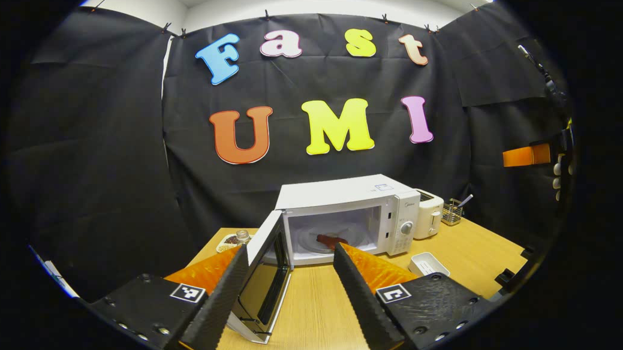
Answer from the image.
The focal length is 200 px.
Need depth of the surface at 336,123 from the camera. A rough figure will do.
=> Around 864 millimetres.
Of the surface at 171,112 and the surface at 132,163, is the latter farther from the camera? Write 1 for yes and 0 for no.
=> 0
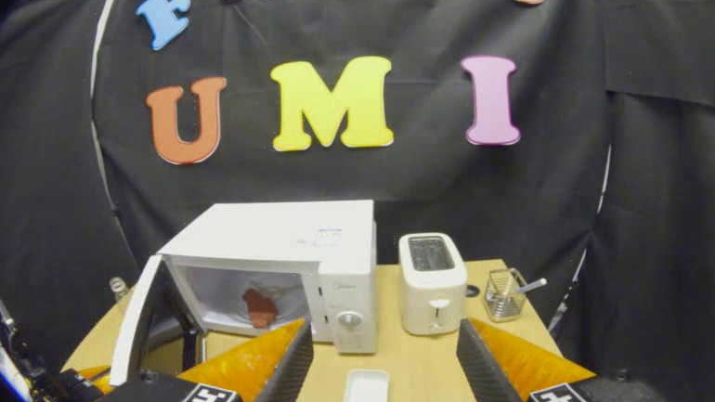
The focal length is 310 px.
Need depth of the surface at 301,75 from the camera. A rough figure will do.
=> Around 806 millimetres.
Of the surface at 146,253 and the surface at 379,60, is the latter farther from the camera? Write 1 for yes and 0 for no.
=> 0
